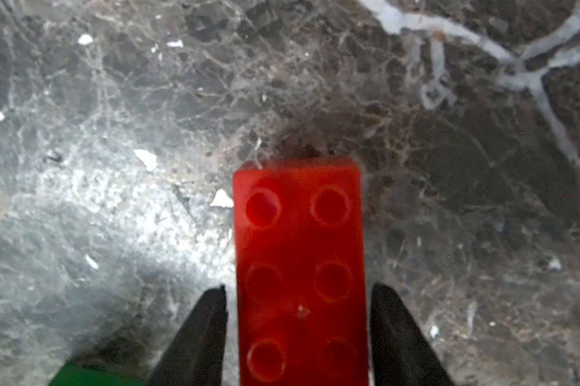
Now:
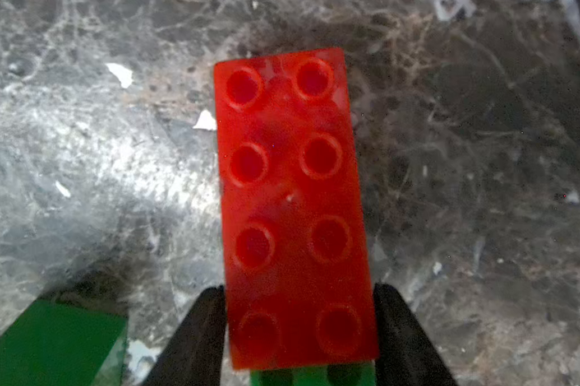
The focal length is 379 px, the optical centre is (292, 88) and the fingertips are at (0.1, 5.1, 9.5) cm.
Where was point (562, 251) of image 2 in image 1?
[549, 314]
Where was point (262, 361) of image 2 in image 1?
out of view
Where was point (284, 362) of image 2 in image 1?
out of view
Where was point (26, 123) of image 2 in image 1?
[61, 203]
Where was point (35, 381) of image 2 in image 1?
out of view
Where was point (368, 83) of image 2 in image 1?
[365, 164]
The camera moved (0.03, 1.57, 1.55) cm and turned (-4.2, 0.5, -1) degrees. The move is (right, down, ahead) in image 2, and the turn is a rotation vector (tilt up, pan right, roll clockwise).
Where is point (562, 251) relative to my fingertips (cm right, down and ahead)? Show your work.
In image 1: (549, 314)
Lens distortion: small
With the camera's turn undone = (549, 314) rotated by (4.2, -0.5, 1) degrees = (531, 281)
Shift in x = 531 - 562 = -31 px
Pixels from centre = 531 - 292 = 239 px
Depth = (focal length × move right - pixels from centre × move ahead) / shift = (379 × 0.03 - 239 × 1.55) / (-31) = (11.37 - 370.45) / (-31) = -359.08 / (-31) = 11.6 cm
Right of the camera ≈ 8.3 cm
Down from the camera ≈ 4.6 cm
Offset = (right, down, depth) - fingertips = (8.3, 4.6, 11.6) - (0.1, 5.1, 9.5) = (8.2, -0.5, 2.1) cm
Would the fingertips close on that exact spot? no
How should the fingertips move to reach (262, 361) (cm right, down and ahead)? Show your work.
In image 1: out of view, so can't triangulate
Estimated depth ≈ 8.2 cm
Right of the camera ≈ -0.6 cm
Down from the camera ≈ 5.5 cm
Offset = (right, down, depth) - fingertips = (-0.6, 5.5, 8.2) - (0.1, 5.1, 9.5) = (-0.7, 0.4, -1.3) cm
Would the fingertips close on that exact spot? yes
